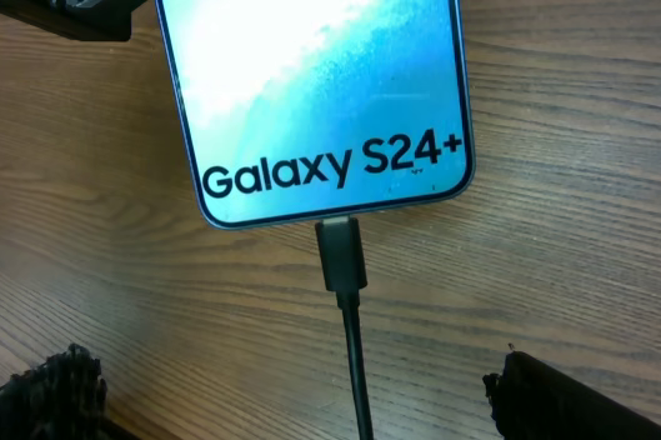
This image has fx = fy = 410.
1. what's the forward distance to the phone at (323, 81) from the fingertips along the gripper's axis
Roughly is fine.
Approximately 4 centimeters.
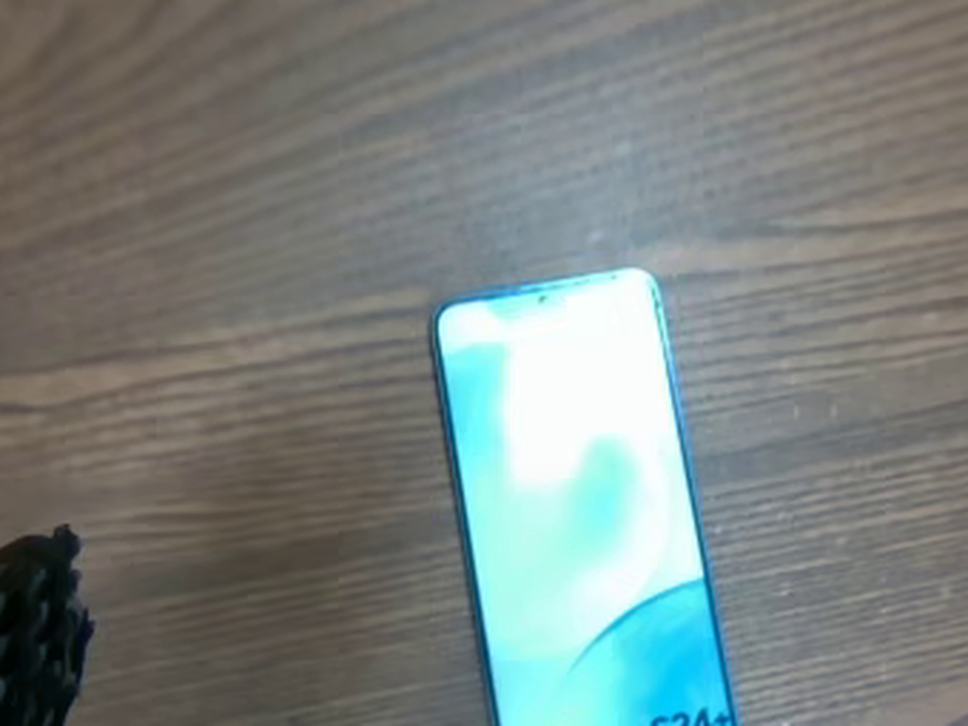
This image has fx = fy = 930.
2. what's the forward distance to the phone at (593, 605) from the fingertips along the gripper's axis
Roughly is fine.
Approximately 14 centimeters.
